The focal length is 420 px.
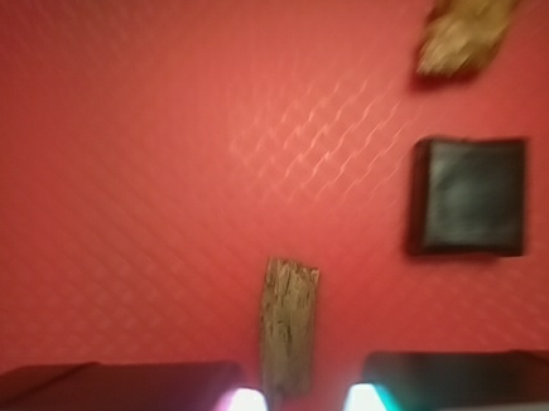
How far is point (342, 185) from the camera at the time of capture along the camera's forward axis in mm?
171

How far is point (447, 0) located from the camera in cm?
15.3

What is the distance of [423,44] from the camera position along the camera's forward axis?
0.154 meters

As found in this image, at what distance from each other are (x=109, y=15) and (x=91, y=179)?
7.1cm

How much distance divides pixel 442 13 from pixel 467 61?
0.021 m

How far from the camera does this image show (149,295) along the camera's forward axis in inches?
6.89

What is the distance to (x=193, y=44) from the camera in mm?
179

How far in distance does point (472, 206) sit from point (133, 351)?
14.9cm

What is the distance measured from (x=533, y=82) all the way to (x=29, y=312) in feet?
0.776

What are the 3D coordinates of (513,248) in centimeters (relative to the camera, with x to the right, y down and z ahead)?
(8.8, 1.6, 14.7)

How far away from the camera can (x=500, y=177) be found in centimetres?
14.9

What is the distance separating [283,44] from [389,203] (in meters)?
0.079

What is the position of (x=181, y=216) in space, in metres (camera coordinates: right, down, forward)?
(-0.039, 0.004, 0.176)

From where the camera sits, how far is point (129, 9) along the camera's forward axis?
18.2 cm

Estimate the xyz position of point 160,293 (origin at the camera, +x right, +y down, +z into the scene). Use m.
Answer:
(-0.048, 0.037, 0.175)

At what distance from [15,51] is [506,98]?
0.699 ft

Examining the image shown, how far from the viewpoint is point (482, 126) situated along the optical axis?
0.168 meters

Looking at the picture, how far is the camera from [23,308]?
0.587ft
